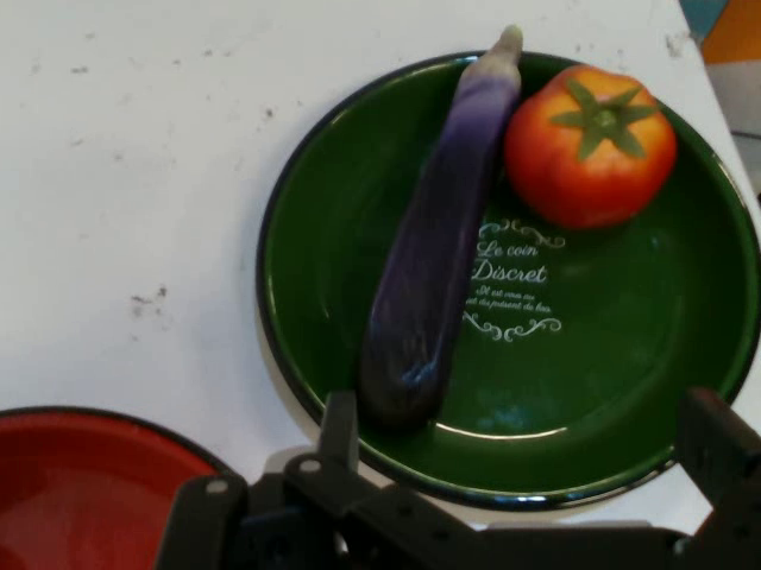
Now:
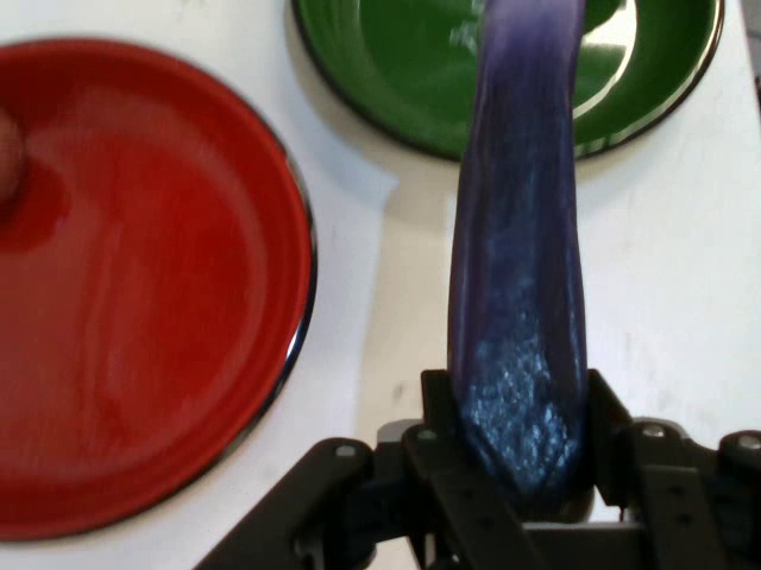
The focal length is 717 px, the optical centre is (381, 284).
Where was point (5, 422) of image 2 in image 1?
out of view
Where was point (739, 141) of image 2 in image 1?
out of view
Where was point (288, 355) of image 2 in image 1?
out of view
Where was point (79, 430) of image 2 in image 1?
out of view
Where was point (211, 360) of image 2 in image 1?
out of view
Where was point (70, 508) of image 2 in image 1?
out of view
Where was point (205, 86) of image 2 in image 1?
[169, 457]
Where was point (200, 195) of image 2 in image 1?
out of view
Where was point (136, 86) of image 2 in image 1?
[86, 459]
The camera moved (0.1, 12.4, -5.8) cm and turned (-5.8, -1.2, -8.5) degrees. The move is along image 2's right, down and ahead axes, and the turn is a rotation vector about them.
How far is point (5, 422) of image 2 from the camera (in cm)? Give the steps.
Same point in image 1: out of view, so can't triangulate
Depth ≈ 33.1 cm
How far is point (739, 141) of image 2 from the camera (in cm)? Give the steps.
Same point in image 1: out of view, so can't triangulate
Depth ≈ 38.2 cm
